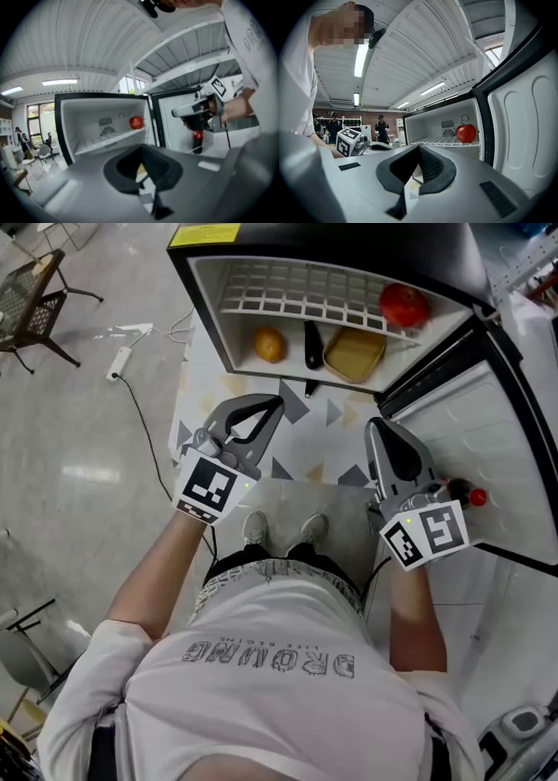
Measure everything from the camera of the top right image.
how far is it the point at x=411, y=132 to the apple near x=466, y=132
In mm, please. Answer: About 307 millimetres.
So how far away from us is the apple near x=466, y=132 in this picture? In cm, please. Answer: About 20.0 centimetres.
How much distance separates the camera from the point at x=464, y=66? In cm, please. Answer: 181.2 centimetres or so.
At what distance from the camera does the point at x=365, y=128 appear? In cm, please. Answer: 300.2 centimetres or so.
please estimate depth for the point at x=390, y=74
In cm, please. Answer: Somewhere near 188.7 centimetres.
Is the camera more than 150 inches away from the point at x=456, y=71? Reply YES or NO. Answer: NO
